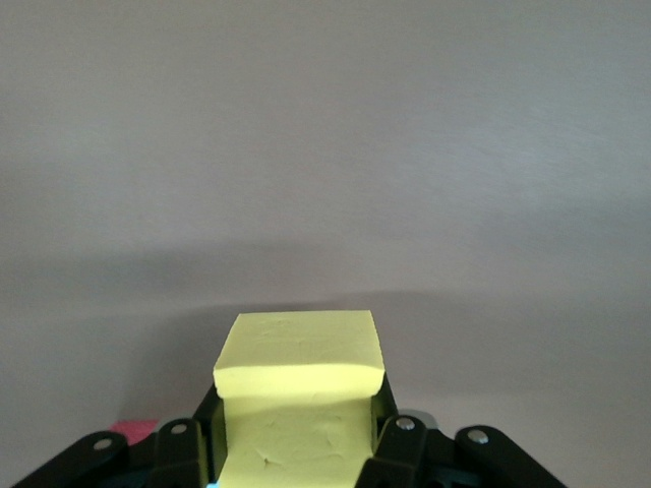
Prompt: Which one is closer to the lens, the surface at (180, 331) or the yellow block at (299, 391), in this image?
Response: The yellow block at (299, 391)

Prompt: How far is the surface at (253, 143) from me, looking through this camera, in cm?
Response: 25.1 centimeters

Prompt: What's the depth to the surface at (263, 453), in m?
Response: 0.130 meters

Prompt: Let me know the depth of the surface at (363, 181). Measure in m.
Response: 0.249 meters

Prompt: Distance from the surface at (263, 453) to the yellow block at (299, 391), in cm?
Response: 2.4 centimeters

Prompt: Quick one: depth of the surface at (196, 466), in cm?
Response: 9.1 centimeters

